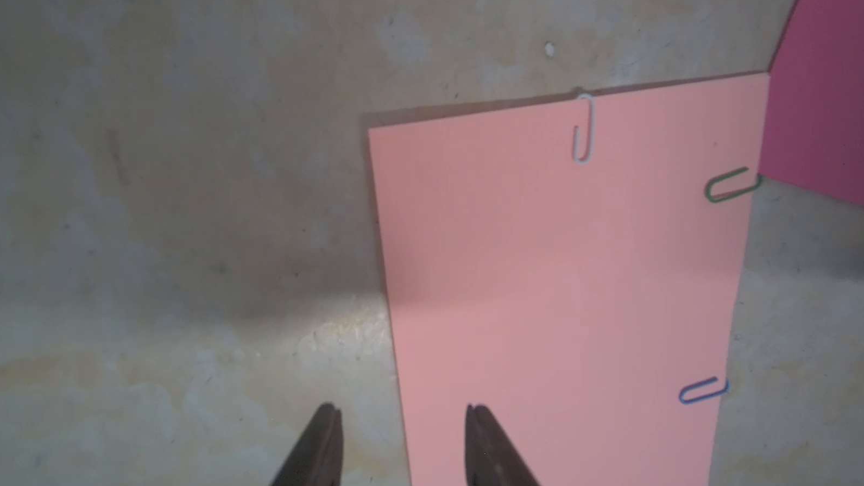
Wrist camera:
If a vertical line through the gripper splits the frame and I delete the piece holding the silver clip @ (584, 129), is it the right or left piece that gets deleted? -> Right.
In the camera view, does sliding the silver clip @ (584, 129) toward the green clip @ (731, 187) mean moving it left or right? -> Right.
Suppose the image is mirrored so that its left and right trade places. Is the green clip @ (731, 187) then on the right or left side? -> Left.
